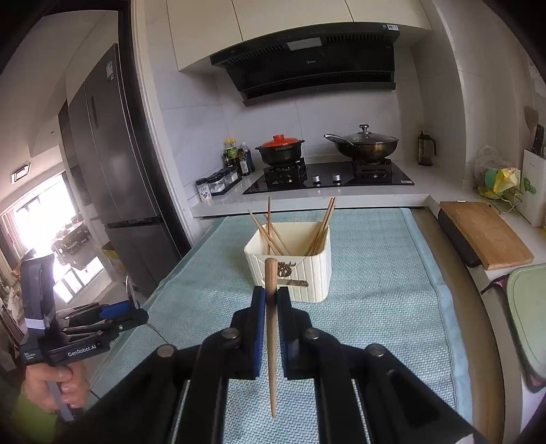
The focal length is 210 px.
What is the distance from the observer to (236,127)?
4.115 ft

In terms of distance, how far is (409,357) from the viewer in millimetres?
255

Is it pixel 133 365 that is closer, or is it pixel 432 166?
pixel 133 365

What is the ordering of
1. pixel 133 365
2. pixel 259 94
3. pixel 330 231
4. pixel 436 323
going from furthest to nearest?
pixel 259 94
pixel 330 231
pixel 133 365
pixel 436 323

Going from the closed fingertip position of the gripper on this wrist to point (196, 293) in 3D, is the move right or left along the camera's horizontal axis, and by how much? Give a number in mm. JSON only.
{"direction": "left", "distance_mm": 197}

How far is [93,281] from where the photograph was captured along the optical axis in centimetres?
258.7

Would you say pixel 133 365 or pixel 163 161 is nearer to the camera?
pixel 133 365

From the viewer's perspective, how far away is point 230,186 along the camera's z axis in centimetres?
110.9

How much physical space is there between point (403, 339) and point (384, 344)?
1.55 inches

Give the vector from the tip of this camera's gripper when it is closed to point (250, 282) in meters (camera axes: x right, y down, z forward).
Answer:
(-0.051, 0.082, 0.401)

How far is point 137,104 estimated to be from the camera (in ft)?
2.143

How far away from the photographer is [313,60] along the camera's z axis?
76.2 centimetres

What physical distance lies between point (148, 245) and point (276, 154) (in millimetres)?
935

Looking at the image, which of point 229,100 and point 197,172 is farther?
point 229,100

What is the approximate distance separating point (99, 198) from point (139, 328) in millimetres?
1247

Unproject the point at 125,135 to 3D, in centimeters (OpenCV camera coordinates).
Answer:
(-72.5, -50.5, 77.4)

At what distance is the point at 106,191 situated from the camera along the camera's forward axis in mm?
1061

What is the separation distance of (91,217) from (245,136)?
7.139 ft

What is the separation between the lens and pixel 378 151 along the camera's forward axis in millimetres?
759

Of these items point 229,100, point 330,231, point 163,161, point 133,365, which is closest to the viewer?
point 133,365

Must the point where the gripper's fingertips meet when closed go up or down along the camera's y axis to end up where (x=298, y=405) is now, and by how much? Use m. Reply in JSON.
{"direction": "down", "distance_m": 0.226}

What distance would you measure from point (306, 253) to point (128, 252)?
4.772 ft

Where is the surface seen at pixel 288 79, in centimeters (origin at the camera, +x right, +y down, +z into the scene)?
(9.8, -83.8, 89.2)

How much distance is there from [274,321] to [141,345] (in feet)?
1.528

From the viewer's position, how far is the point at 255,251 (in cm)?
46.2

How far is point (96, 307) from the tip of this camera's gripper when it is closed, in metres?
0.244

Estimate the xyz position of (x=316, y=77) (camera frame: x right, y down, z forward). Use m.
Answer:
(0.245, -0.842, 0.854)
